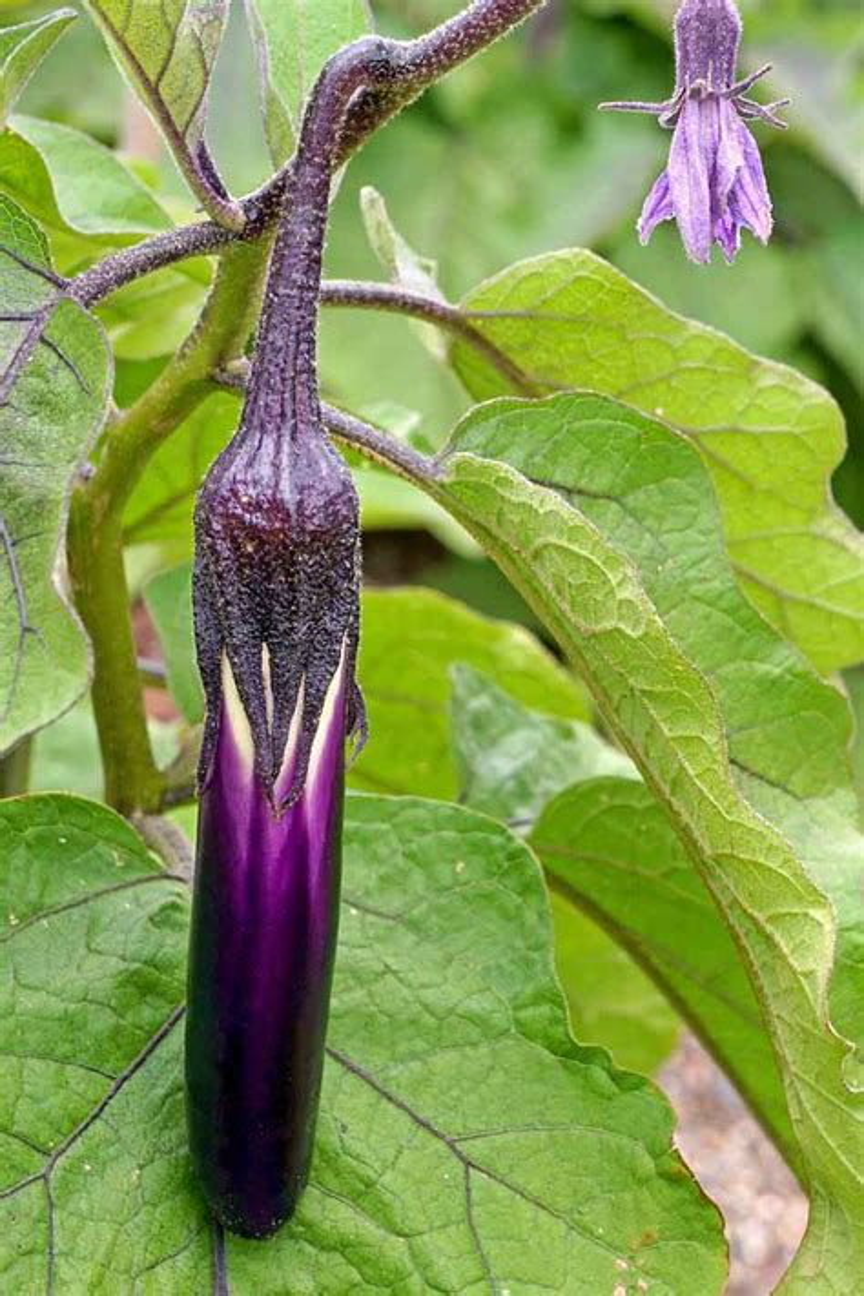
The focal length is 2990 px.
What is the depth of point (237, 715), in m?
0.509
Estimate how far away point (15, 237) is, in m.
0.544
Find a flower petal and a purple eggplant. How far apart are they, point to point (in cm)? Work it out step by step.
Flower petal: at (695, 175), depth ≈ 51.3 cm
Purple eggplant: at (268, 735), depth ≈ 50.5 cm
Difference in the image plane ≈ 12.0 cm
Depth difference = 51.3 − 50.5 = 0.8 cm
Total distance = √(difference in the image plane² + depth difference²) = √(12.0² + 0.8²) = 12.0 cm
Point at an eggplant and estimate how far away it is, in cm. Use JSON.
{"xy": [263, 972], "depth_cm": 52.4}
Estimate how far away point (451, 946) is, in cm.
60.2
